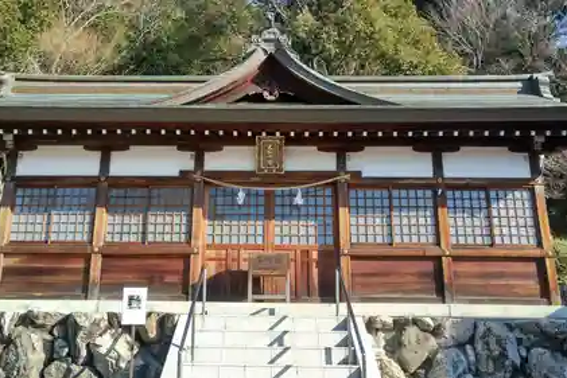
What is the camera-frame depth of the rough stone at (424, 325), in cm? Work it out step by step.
Edge pixels: (412, 320), (435, 326)
Real size across the view: about 39.4 cm
Apparent size = sqrt((435 - 412)^2 + (326 - 320)^2) = 24 px
Focal length: about 540 px
Depth = focal length * real size / apparent size = 540 * 39.4 / 24 = 886.5 cm
